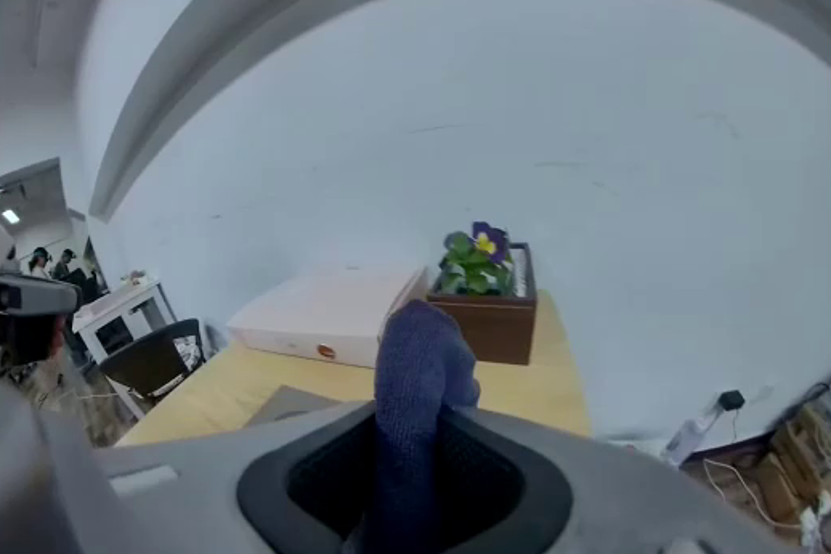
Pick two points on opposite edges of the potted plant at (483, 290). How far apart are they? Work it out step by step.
Actual size: about 12.4 cm
Edges: (434, 284), (535, 298)
Size in the image = sqrt((535 - 434)^2 + (298 - 284)^2) = 102 px
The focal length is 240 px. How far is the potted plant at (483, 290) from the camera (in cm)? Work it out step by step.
Distance = focal length * actual size / size in the image = 240 * 12.4 / 102 = 29.2 cm
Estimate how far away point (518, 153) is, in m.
0.344
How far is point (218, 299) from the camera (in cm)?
83.4
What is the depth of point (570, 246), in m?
0.378
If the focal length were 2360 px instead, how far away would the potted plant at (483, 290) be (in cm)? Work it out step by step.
Distance = focal length * actual size / size in the image = 2360 * 12.4 / 102 = 286.9 cm
